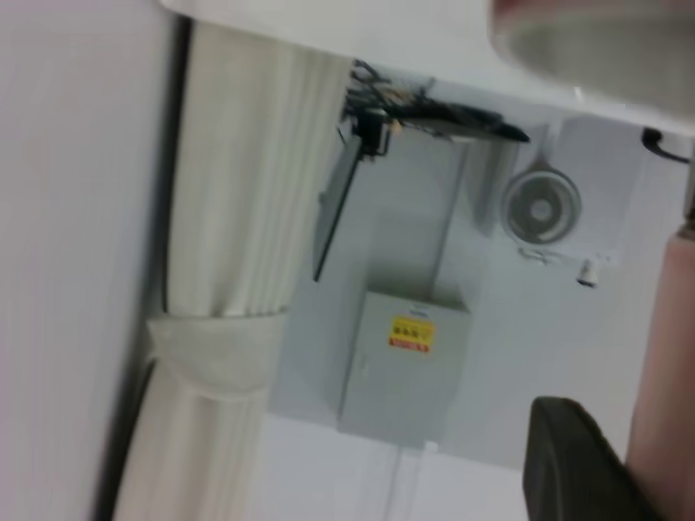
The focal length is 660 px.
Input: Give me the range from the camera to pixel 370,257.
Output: 128.8 in
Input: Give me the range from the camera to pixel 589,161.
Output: 116.2 in
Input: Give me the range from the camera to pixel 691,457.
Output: 4.2 in
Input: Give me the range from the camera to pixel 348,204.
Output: 127.8 in
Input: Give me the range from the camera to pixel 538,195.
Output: 114.0 in
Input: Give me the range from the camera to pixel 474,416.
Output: 131.5 in
